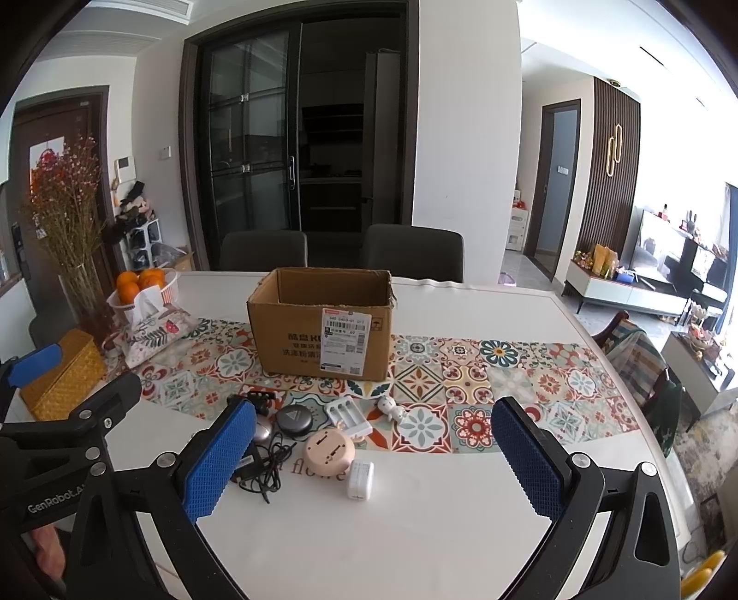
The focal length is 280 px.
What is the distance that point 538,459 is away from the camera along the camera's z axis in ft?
0.230

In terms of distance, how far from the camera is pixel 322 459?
339mm

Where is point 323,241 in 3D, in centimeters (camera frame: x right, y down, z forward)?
(-63.0, -96.6, 348.1)

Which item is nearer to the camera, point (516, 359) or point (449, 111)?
point (516, 359)

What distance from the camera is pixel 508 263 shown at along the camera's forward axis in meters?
3.199

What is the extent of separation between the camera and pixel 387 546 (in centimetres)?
26.3

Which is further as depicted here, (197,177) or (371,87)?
(197,177)

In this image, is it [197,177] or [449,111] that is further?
[197,177]

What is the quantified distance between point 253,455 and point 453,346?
45.0 cm

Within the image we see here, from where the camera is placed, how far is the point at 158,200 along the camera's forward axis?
5.163 ft

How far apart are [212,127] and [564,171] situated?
4062 mm

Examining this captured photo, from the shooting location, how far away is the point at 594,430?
0.379 meters

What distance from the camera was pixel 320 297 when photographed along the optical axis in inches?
22.96

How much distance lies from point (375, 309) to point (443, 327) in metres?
0.291

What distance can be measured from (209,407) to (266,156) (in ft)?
5.552

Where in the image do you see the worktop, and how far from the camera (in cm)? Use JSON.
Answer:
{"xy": [437, 531], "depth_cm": 27.9}

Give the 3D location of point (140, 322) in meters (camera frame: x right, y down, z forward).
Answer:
(-0.552, 0.012, 0.509)

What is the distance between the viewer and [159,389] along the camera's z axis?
444 mm
